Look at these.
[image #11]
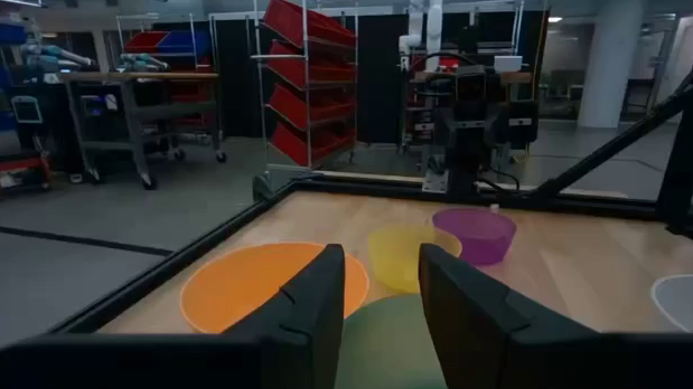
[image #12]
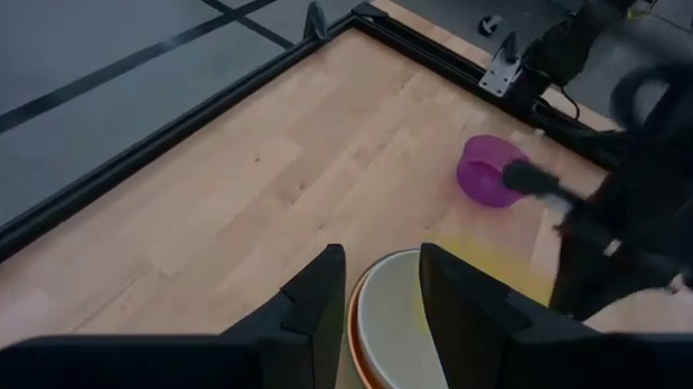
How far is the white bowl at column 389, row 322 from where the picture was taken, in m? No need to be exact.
0.3 metres.
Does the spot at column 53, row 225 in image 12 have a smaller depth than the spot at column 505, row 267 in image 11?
Yes.
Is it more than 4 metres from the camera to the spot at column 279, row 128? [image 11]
No.
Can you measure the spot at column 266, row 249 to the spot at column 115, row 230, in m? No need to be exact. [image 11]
2.0 metres.
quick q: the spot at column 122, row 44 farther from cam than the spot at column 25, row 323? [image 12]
Yes.
